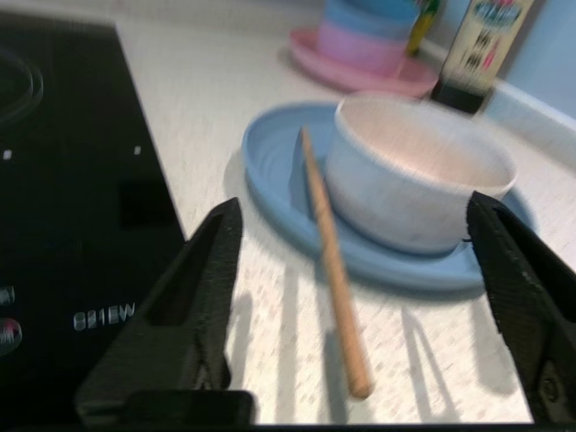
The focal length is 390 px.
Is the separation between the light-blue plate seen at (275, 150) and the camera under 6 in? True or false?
False.
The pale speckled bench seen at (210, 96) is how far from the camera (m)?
About 0.368 m.
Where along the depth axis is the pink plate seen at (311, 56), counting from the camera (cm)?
About 45.0 cm.
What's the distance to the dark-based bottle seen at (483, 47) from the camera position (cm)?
About 44.8 cm.
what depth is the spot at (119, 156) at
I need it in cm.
About 24.8 cm.
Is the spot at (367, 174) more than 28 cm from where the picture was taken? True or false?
False.
